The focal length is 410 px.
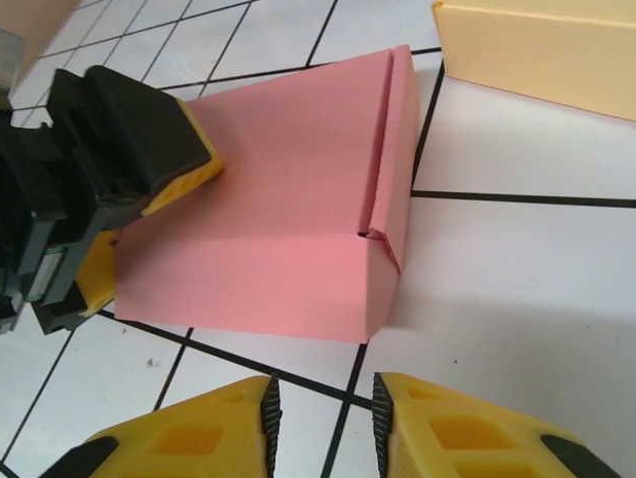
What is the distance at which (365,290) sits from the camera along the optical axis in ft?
0.489

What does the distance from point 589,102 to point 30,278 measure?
0.785 ft

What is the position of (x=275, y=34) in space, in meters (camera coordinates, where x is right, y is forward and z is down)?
(-0.034, 0.328, -0.165)

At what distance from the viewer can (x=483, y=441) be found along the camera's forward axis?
6.7cm

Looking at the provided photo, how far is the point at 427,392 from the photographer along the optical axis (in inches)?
3.03

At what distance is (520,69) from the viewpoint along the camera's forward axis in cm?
18.7

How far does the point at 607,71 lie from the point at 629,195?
0.163 feet

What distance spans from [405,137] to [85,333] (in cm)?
22.9

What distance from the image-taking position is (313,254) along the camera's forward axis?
0.526ft

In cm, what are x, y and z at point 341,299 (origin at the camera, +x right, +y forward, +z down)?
(0.9, 15.2, 2.3)

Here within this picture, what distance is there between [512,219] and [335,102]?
96mm

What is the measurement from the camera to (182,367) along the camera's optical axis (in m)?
0.212

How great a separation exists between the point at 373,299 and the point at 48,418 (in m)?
0.215

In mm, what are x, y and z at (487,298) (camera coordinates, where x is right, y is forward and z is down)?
(68, 162, 24)

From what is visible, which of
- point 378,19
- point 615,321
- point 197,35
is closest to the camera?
point 615,321

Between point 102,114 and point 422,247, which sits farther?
point 422,247

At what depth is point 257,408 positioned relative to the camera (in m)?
0.071

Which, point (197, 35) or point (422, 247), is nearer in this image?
point (422, 247)

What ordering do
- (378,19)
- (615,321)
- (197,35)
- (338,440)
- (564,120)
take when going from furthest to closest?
1. (197,35)
2. (378,19)
3. (564,120)
4. (338,440)
5. (615,321)

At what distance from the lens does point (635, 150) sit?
16.4 centimetres

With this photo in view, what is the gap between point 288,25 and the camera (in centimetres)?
32.7

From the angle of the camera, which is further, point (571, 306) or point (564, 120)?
point (564, 120)

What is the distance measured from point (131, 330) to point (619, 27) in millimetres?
273
